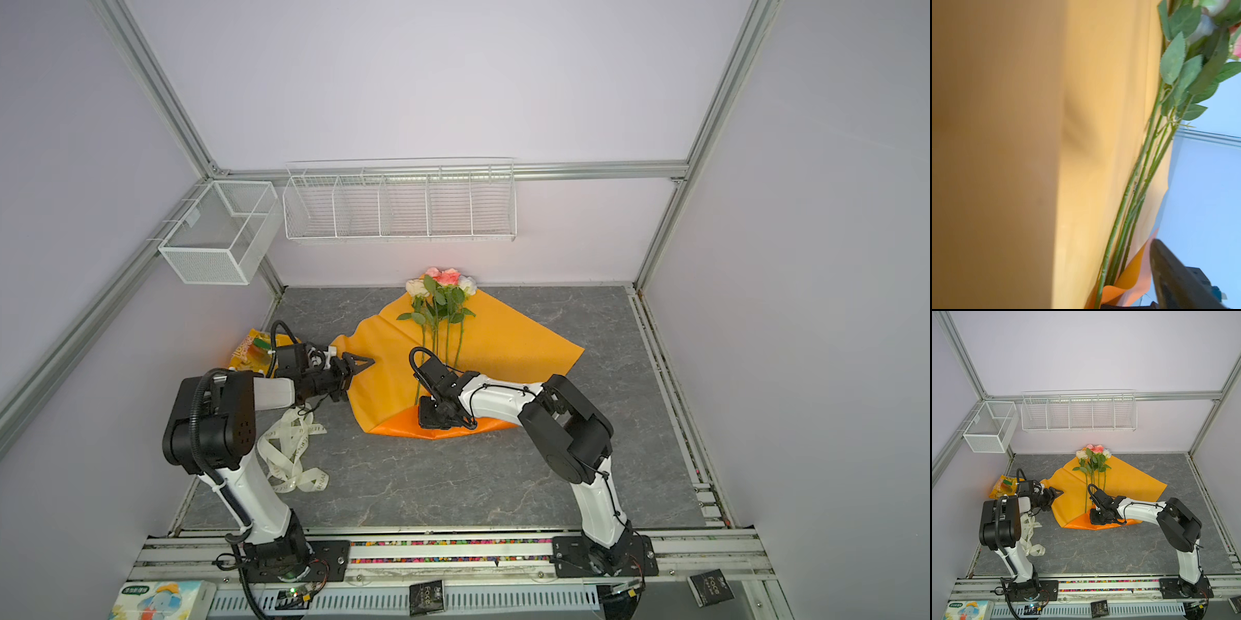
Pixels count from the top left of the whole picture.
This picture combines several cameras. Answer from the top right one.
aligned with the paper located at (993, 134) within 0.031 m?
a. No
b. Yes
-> a. No
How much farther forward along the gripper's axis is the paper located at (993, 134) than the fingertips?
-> 7 mm
